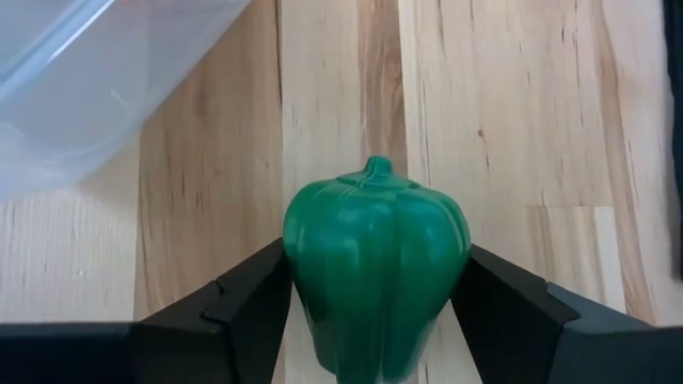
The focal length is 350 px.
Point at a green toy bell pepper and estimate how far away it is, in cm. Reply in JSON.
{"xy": [376, 274], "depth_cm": 7.4}
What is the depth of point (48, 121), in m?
0.10
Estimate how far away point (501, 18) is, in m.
0.14
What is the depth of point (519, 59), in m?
0.14
